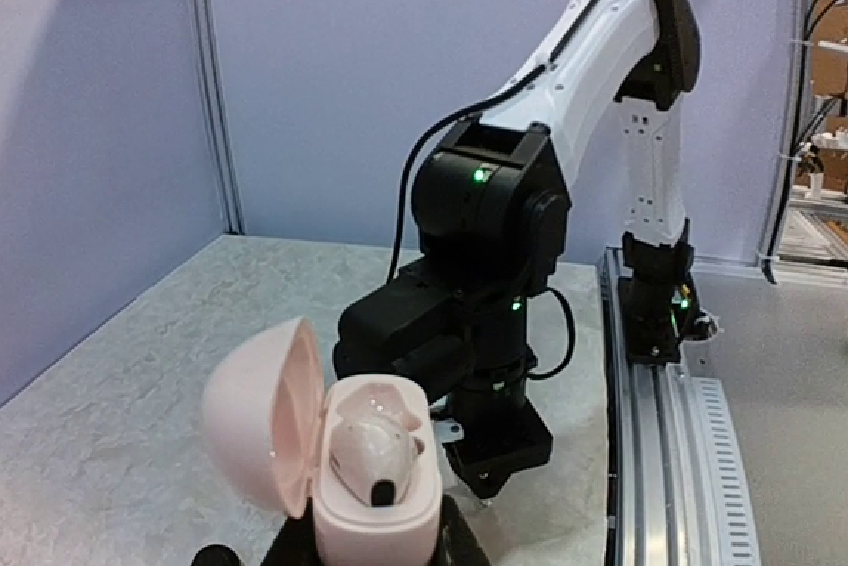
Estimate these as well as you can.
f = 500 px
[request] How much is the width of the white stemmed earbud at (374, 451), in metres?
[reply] My estimate is 0.012 m.
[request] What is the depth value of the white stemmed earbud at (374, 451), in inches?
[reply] Maybe 2.8 in.
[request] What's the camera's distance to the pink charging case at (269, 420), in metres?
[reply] It's roughly 0.067 m from the lens.
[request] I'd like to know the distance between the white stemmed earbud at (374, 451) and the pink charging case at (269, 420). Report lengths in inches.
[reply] They're about 0.6 in apart.
